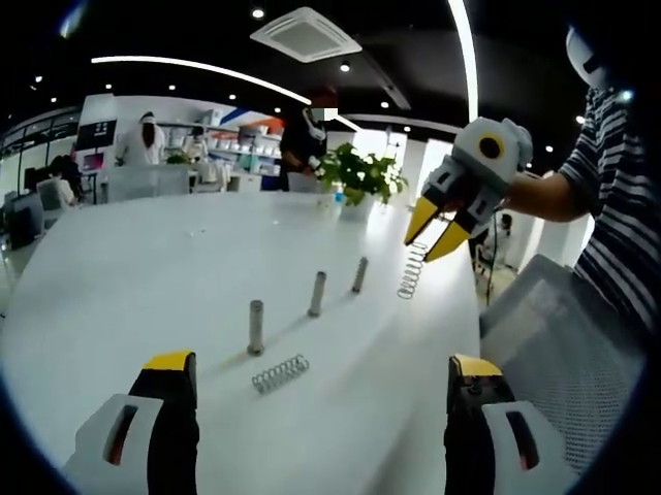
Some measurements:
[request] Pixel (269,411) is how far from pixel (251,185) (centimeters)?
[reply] 326.5cm
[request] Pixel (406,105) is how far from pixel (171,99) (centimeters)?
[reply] 511.6cm
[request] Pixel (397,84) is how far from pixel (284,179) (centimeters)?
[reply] 332.0cm
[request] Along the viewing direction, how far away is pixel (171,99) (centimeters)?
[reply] 290.8cm
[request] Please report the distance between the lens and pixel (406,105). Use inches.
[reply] 140.5in
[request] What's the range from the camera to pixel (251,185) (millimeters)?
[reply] 2984mm
